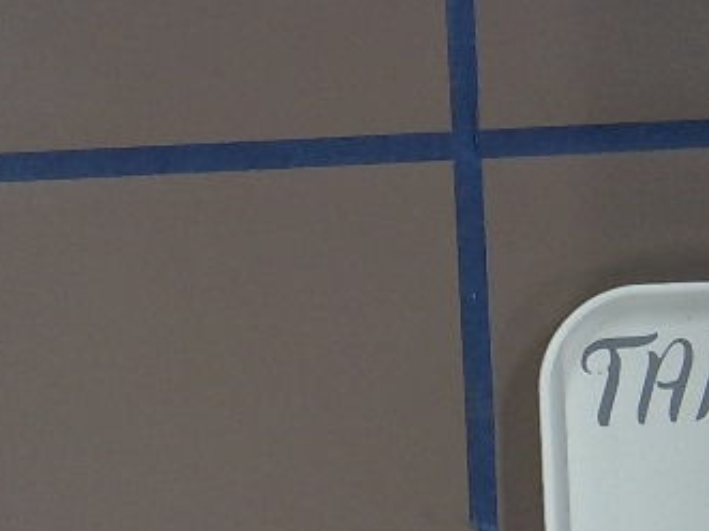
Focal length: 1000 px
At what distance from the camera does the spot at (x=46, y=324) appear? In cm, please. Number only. 34.1
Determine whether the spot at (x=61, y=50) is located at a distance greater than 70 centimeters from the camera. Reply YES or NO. NO
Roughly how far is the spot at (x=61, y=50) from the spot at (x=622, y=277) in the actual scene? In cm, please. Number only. 20.8
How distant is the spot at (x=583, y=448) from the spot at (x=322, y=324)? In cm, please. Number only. 10.0
